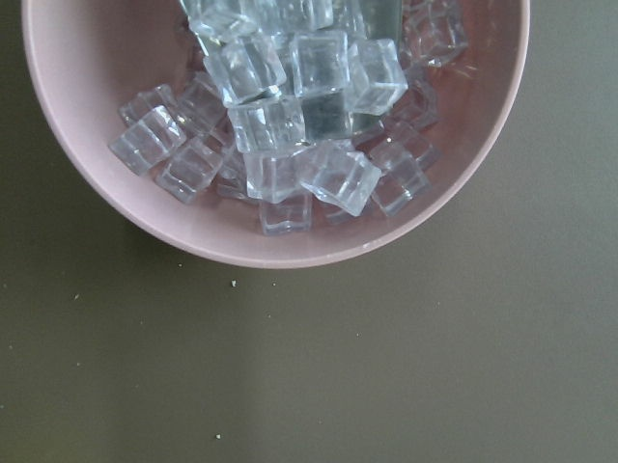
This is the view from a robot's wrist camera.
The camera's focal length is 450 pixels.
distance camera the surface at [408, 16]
approximately 22.2 cm
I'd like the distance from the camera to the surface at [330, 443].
approximately 28.7 cm
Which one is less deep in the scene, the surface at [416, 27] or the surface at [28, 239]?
the surface at [416, 27]
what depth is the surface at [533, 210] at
approximately 27.8 cm
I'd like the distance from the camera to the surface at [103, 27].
approximately 21.3 cm
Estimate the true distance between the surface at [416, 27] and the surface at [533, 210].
approximately 13.6 cm
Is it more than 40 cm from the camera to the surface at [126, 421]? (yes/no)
no
